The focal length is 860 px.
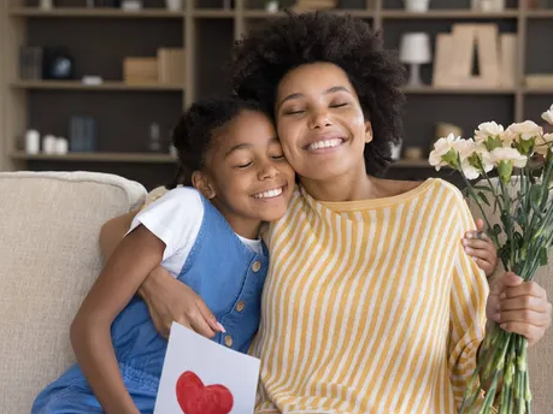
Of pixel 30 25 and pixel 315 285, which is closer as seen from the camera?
pixel 315 285

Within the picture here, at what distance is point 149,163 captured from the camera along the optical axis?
18.1ft

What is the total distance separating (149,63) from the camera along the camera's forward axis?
17.1 ft

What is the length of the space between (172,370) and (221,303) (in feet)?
0.69

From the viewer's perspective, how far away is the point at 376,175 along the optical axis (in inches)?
70.8

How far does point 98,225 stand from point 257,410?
1.74 feet

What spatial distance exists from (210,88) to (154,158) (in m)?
0.61

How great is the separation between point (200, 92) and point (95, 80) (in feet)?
2.09

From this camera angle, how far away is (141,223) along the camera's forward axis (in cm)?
153

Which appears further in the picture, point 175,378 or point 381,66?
point 381,66

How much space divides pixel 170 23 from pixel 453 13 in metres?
1.76

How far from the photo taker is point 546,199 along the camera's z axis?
123 centimetres

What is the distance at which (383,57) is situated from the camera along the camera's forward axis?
1.72 meters

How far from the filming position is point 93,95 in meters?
5.58

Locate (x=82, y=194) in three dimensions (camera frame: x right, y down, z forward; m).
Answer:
(-0.41, -0.03, 1.84)

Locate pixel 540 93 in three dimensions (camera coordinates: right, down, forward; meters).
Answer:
(1.53, -0.66, 4.97)

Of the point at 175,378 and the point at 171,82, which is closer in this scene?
the point at 175,378

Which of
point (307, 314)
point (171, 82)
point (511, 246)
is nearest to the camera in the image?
point (511, 246)

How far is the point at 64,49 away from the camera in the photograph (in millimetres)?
5408

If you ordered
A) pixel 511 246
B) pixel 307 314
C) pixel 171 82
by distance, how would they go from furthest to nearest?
pixel 171 82, pixel 307 314, pixel 511 246

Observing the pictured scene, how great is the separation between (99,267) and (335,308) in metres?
0.53

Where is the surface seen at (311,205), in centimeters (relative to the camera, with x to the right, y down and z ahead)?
(7, 0, 166)

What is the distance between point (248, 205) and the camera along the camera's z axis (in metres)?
1.62
